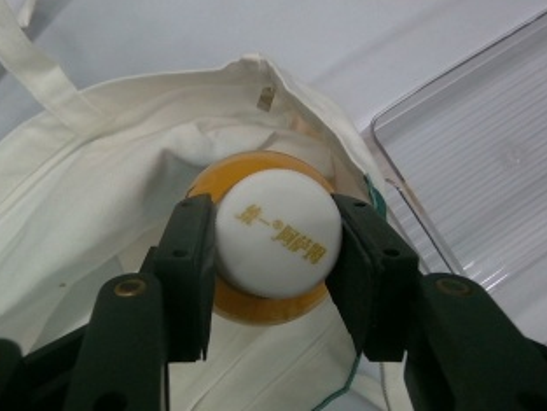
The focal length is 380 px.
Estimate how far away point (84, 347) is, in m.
0.056
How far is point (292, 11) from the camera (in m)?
0.299
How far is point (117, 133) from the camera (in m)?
0.250
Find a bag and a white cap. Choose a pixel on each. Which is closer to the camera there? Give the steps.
Bag: pixel (44, 224), depth ~ 19.4 cm
White cap: pixel (278, 222), depth ~ 9.0 cm
Depths: 9.0 < 19.4
Closer to the camera: white cap
